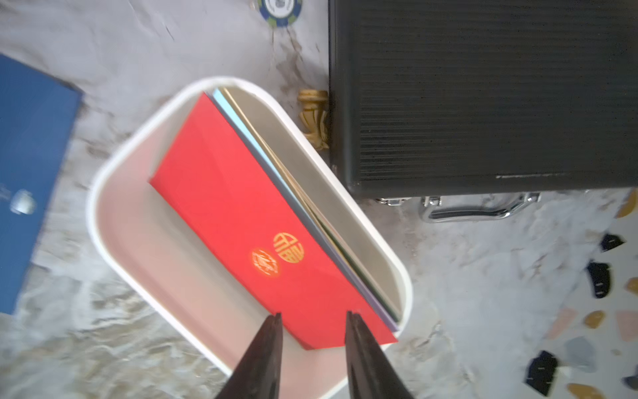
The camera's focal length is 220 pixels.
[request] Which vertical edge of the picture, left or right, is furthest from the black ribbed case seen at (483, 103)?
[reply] Left.
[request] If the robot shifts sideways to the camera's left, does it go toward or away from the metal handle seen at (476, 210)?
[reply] Away from.
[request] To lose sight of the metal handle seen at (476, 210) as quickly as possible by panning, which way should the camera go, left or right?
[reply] Left.
